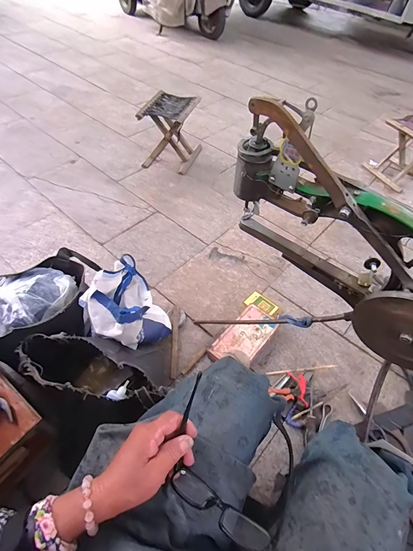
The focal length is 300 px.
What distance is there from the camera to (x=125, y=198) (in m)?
1.290

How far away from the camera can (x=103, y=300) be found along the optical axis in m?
0.710

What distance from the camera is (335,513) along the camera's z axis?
1.154ft

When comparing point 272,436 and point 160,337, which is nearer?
point 272,436

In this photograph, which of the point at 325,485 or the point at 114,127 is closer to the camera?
the point at 325,485

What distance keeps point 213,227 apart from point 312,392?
0.702 metres

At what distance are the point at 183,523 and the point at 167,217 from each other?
3.403 ft

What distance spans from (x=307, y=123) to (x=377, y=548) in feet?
1.660

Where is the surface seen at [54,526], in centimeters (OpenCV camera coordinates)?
(-14.6, 24.1, 29.0)

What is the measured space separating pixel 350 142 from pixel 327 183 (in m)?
1.338

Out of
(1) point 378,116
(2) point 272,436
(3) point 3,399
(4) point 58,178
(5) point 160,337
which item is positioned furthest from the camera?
(1) point 378,116

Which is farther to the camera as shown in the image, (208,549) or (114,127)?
(114,127)

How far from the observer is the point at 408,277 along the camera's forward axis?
17.53 inches

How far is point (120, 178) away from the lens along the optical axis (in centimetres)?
136.7

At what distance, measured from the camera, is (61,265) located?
0.842m

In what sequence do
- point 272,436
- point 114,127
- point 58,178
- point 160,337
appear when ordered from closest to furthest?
point 272,436, point 160,337, point 58,178, point 114,127

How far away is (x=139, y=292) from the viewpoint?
2.688 ft

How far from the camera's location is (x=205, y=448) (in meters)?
0.383

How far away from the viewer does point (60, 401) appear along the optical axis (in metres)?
0.742

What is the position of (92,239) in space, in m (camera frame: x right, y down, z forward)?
(-0.437, -0.139, 1.163)

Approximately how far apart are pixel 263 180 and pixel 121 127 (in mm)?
1395

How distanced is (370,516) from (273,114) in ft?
1.652

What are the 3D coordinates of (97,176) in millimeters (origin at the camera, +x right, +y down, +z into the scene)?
(-494, -448, 1369)
